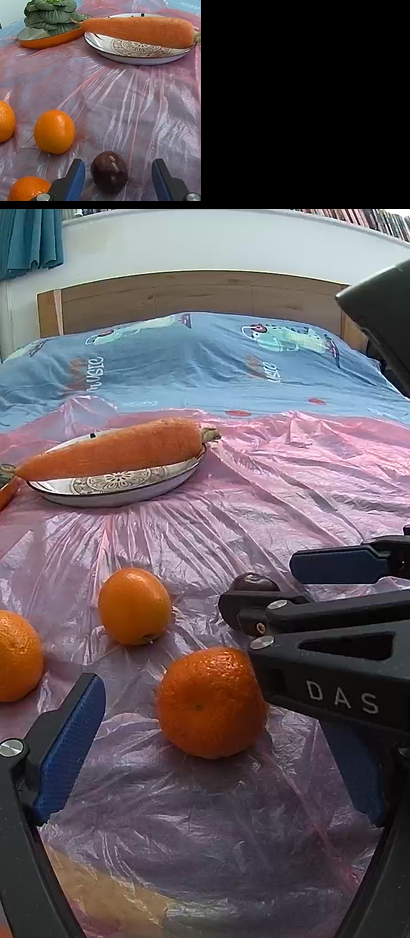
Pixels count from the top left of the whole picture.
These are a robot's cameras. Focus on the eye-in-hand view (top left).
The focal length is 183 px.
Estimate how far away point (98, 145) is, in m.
0.150
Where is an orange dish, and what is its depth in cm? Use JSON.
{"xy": [46, 41], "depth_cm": 29.4}
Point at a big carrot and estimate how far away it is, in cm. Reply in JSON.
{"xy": [138, 31], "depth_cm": 24.9}
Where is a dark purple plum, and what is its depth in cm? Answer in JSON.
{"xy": [109, 171], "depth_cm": 11.7}
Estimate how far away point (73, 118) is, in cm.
17.3
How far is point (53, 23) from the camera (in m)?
0.306
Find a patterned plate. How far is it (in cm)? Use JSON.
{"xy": [141, 56], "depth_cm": 24.8}
